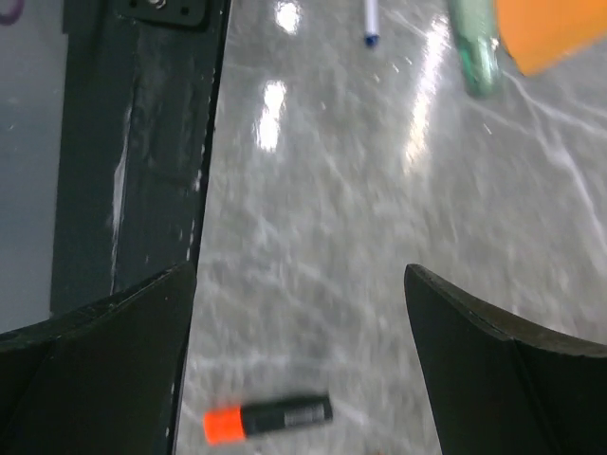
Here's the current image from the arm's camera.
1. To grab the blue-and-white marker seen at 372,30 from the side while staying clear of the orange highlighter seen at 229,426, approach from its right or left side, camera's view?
Right.
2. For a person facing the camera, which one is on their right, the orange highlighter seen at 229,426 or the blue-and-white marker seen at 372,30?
The orange highlighter.
